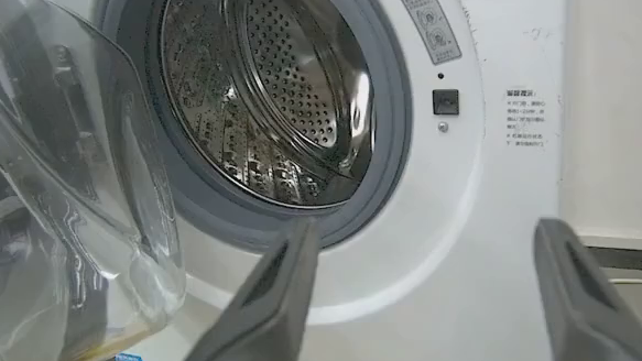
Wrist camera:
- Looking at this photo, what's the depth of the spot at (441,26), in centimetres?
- In camera coordinates, the spot at (441,26) has a depth of 42.5 centimetres.
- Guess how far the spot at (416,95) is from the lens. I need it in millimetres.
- The spot at (416,95) is at a depth of 459 millimetres.
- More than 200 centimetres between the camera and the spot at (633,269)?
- no
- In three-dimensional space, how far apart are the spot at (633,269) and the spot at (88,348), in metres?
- As the crow flies, the spot at (633,269) to the spot at (88,348) is 0.943 metres.
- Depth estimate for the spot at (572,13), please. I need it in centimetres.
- From where the picture was taken, the spot at (572,13) is about 37.3 centimetres away.
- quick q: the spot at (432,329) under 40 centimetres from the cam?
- no
